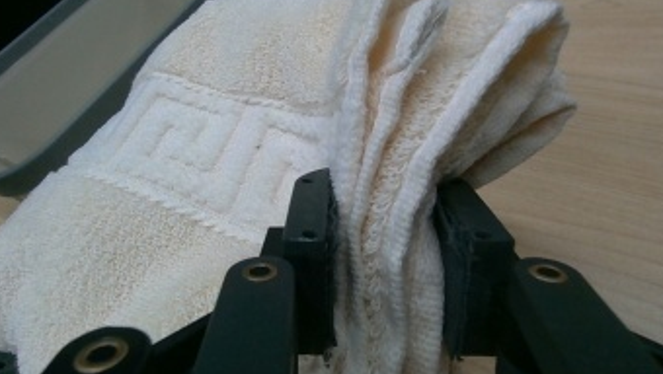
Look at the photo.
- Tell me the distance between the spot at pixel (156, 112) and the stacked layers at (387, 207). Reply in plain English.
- The spot at pixel (156, 112) and the stacked layers at (387, 207) sit about 9.8cm from each other.
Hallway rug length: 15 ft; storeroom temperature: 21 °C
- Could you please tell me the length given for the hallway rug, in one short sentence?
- The hallway rug's length is given as 15 ft.
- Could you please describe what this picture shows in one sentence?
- A black two-jawed gripper is pinching the folds of a cream towel with a raised geometric border, with part of a grey-edged bin at the upper left.
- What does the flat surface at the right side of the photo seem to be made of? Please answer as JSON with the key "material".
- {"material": "wood or wood-effect laminate"}
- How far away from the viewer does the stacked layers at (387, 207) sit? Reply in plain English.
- The stacked layers at (387, 207) has a depth from the camera of 8.2cm.
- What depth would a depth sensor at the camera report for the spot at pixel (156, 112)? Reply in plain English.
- From the viewpoint of this photo, the spot at pixel (156, 112) is 14.4cm away.
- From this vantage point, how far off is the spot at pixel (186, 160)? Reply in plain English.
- In camera coordinates, the spot at pixel (186, 160) has a depth of 12.4cm.
